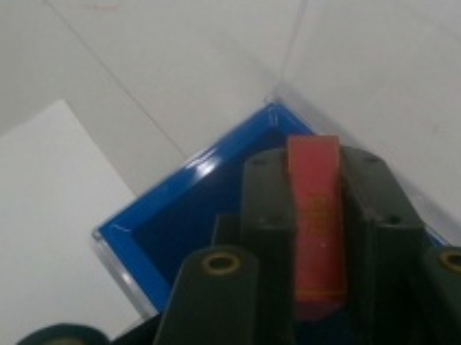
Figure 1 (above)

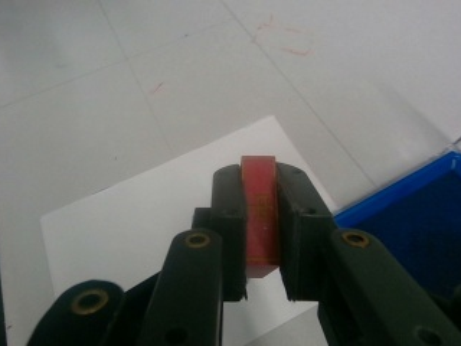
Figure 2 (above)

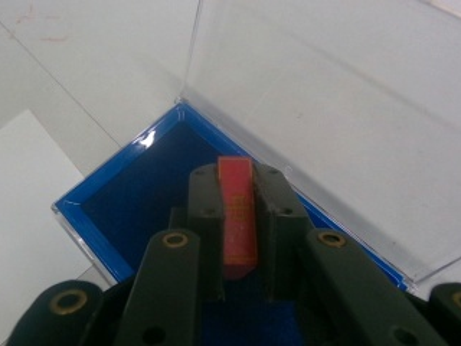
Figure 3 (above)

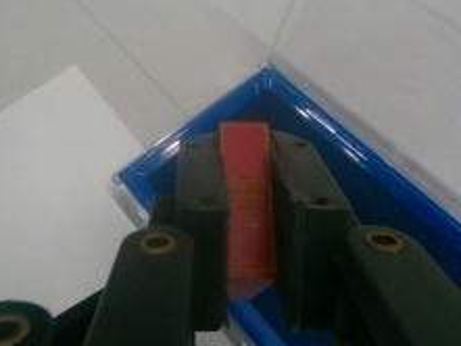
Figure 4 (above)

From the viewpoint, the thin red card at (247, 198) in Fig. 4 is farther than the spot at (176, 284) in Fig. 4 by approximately 1.3 inches.
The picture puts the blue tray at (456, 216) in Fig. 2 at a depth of 5.7 inches.
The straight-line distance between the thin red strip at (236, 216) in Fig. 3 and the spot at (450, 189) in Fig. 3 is 5.1 inches.
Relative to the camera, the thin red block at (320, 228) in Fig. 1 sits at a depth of 3.6 inches.
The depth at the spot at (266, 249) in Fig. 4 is 3.6 inches.
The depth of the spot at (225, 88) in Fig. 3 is 7.5 inches.
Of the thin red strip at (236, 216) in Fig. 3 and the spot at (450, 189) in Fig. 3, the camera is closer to the thin red strip at (236, 216) in Fig. 3.
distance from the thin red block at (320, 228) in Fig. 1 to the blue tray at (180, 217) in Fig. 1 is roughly 3.3 inches
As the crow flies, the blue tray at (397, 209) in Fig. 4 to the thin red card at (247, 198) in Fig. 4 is 3.8 inches.
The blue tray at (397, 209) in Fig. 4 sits 6.8 inches from the camera.
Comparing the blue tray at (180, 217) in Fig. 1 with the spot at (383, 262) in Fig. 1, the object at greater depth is the blue tray at (180, 217) in Fig. 1.
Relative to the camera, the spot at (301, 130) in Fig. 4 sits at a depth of 7.4 inches.
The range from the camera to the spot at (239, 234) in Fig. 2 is 3.0 inches.
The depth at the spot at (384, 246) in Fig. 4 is 2.8 inches.
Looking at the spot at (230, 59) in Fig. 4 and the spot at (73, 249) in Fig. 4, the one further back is the spot at (230, 59) in Fig. 4.
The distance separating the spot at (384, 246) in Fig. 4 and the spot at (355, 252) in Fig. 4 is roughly 0.2 inches.
